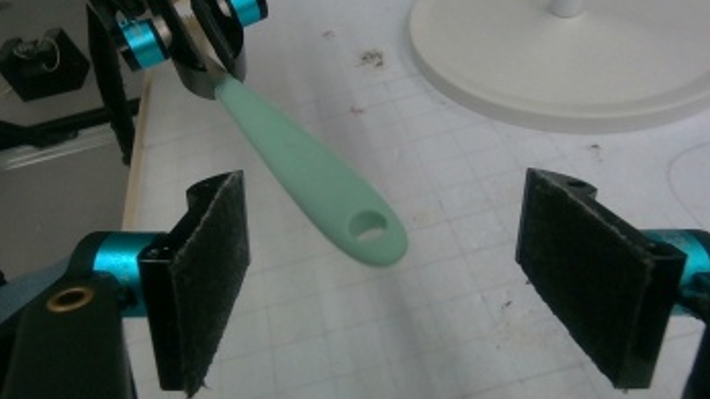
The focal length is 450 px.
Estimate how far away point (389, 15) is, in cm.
35.3
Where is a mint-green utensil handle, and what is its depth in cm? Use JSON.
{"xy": [348, 209], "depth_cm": 9.2}
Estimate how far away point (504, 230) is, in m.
0.213
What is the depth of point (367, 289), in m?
0.206
